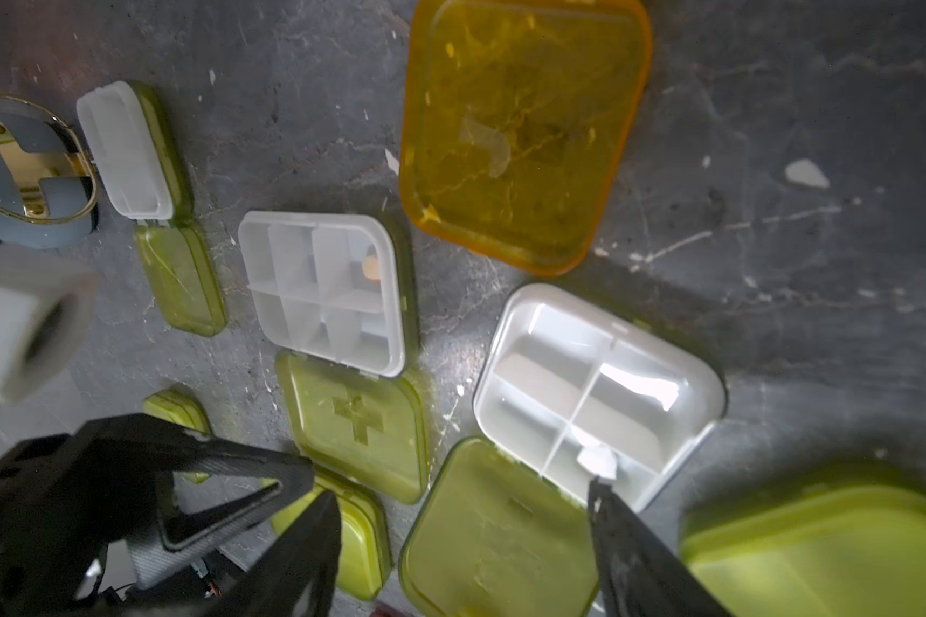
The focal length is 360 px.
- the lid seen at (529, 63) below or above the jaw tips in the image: above
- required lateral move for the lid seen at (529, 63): right
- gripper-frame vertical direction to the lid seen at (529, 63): up
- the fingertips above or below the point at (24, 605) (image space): above
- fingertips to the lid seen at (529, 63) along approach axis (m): 0.064
